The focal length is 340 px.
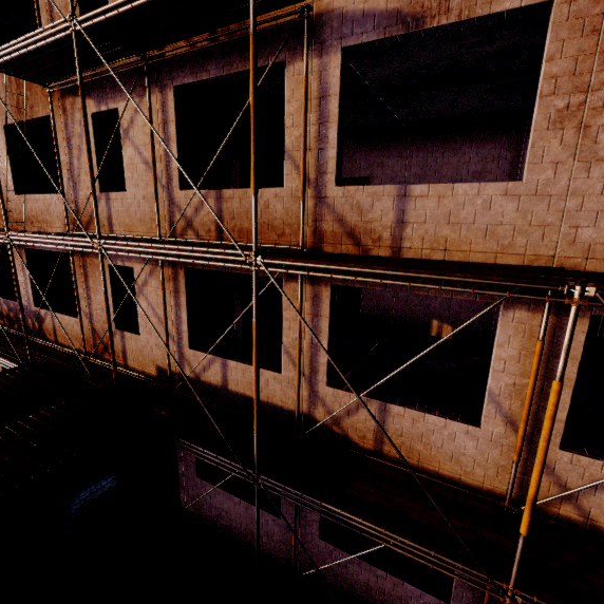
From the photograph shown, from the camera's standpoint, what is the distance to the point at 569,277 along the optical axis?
3.71 m

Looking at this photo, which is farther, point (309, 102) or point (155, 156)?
point (155, 156)

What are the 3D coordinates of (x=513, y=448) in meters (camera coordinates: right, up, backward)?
(3.51, -2.43, -5.60)

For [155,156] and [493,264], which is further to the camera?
[155,156]

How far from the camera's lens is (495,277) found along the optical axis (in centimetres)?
382

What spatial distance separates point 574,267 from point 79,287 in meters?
12.6

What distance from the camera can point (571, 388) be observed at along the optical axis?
505 cm

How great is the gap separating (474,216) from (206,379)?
7157 millimetres

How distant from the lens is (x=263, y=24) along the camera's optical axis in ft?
20.5

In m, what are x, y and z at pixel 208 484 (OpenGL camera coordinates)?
(-2.70, -5.25, -9.68)

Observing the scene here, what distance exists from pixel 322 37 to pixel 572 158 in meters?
4.36

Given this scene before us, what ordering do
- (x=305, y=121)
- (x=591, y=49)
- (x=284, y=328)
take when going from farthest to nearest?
(x=284, y=328) → (x=305, y=121) → (x=591, y=49)

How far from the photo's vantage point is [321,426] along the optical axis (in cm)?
738

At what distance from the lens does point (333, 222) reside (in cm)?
634

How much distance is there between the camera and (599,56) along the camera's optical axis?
425 centimetres

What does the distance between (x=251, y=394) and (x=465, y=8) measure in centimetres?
803

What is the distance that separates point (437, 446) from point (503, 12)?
679 cm

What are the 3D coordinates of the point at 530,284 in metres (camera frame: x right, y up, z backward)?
(2.41, 0.18, -3.58)

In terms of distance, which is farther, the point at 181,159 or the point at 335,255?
the point at 181,159

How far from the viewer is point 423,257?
5.69 m

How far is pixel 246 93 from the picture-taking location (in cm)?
917

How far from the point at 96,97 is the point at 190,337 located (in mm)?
6665

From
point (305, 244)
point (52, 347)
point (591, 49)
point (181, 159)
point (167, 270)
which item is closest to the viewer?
point (591, 49)
